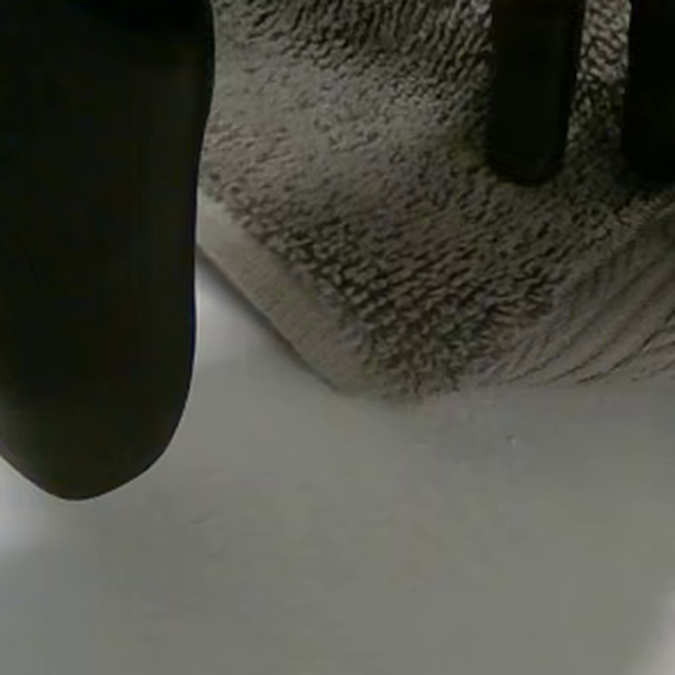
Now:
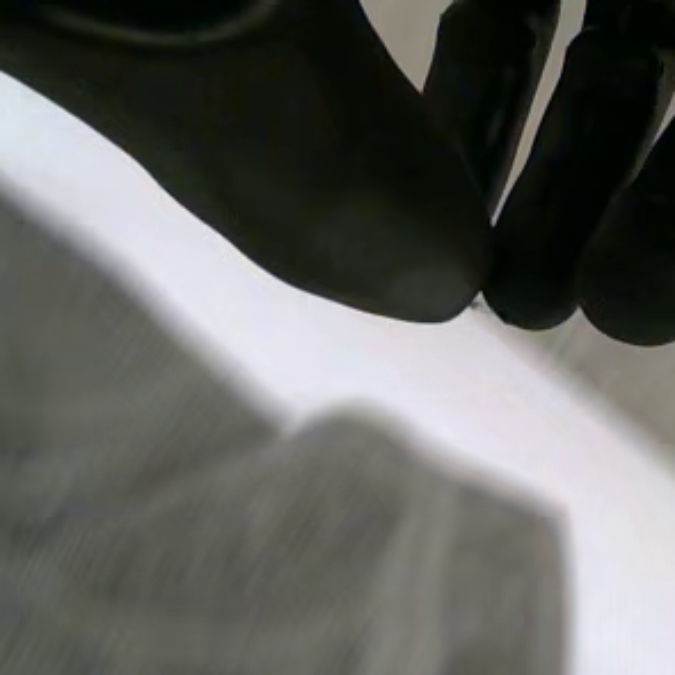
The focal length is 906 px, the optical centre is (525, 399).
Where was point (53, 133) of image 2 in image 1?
out of view
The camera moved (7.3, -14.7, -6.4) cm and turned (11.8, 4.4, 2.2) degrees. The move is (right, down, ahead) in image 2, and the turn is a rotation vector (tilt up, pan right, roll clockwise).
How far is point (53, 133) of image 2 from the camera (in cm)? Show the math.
Match in image 1: out of view, so can't triangulate
Depth by eye ≈ 68.5 cm
